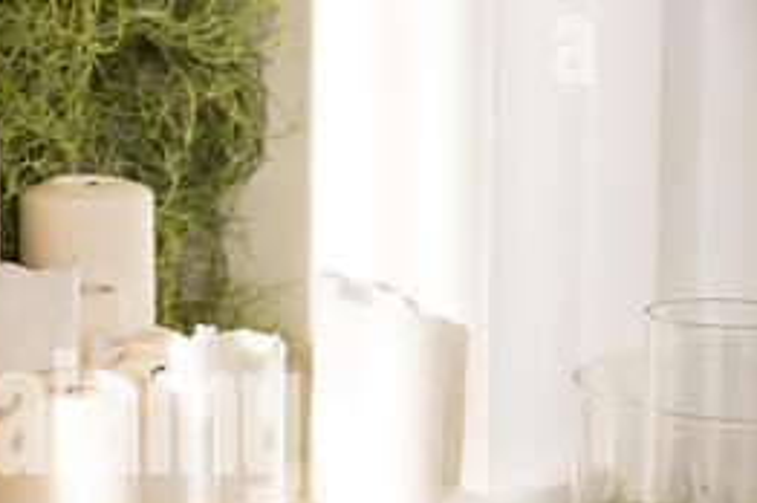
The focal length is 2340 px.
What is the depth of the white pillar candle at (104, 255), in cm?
121.2
